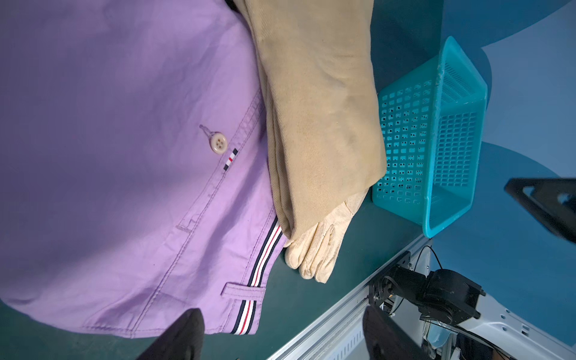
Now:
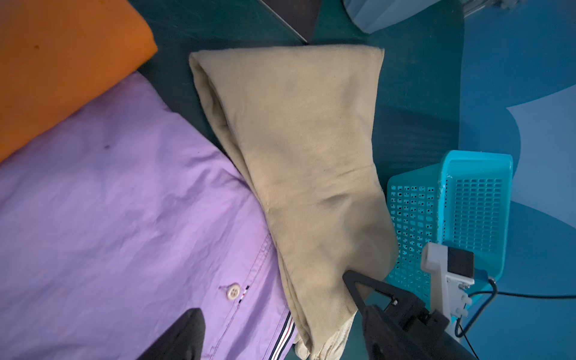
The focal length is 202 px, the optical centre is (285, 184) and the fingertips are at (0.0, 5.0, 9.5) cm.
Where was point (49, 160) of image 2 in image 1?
out of view
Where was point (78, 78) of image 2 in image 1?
out of view
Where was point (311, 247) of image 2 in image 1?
[308, 111]
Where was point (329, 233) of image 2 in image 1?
[326, 111]
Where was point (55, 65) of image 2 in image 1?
out of view
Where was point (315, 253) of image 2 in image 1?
[311, 120]
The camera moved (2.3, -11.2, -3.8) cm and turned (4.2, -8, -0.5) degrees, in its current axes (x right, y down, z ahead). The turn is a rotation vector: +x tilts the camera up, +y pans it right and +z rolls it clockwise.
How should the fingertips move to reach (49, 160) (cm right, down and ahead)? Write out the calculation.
Match in image 1: out of view, so can't triangulate
Depth ~ 14.1 cm
Right of the camera = (x - centre x) * depth / focal length = (49 - 285) * 14.1 / 202 = -16.5 cm
Down from the camera = (y - centre y) * depth / focal length = (160 - 184) * 14.1 / 202 = -1.7 cm
From the fingertips = (right, down, depth) - fingertips = (-16.5, -1.7, 14.1) - (0.0, 5.0, 9.5) = (-16.5, -6.7, 4.6) cm
Between the fingers? no
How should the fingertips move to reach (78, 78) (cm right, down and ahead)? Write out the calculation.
Match in image 1: out of view, so can't triangulate
Depth ~ 13.7 cm
Right of the camera ~ -14.1 cm
Down from the camera ~ -6.8 cm
From the fingertips = (right, down, depth) - fingertips = (-14.1, -6.8, 13.7) - (0.0, 5.0, 9.5) = (-14.1, -11.8, 4.2) cm
Between the fingers? no
